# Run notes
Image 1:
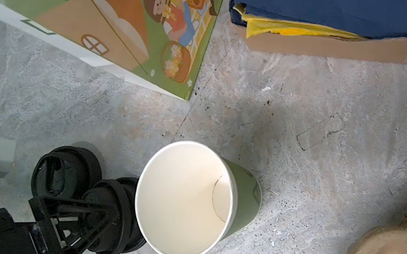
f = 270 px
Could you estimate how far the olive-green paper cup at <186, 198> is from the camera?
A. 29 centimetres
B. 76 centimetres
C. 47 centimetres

A.

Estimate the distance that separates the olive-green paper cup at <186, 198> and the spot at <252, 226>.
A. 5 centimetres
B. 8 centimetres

B.

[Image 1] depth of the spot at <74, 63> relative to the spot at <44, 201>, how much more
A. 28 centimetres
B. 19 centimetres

B.

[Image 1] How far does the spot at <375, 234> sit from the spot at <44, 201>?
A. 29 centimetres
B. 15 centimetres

A.

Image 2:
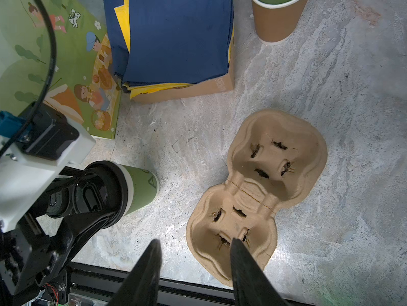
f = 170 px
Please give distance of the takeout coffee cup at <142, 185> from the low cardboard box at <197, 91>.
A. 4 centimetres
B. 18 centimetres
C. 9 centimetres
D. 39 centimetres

B.

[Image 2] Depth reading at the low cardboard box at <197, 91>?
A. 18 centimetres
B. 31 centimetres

B.

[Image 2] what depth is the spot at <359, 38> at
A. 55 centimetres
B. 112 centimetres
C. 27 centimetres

C.

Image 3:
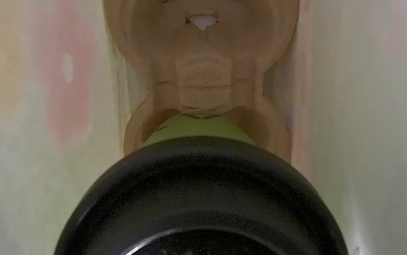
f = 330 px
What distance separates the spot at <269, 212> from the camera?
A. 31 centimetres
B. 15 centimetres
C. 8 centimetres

C.

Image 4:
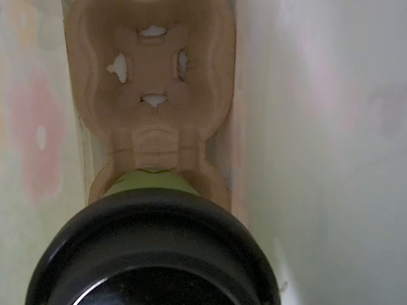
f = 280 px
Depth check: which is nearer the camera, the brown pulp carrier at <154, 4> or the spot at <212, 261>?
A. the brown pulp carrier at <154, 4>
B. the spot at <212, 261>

B.

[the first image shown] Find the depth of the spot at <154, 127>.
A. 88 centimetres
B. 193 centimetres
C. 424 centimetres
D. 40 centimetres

D.

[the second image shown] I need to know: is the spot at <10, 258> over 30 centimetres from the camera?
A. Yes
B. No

B.

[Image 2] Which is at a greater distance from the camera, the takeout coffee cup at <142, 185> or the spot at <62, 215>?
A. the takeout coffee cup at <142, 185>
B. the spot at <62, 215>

B.

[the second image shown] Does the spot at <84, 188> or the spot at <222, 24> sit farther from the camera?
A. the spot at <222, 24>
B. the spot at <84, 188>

A.

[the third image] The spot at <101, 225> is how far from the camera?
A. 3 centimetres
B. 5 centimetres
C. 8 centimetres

C.

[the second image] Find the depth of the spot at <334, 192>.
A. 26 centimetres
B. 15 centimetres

A.

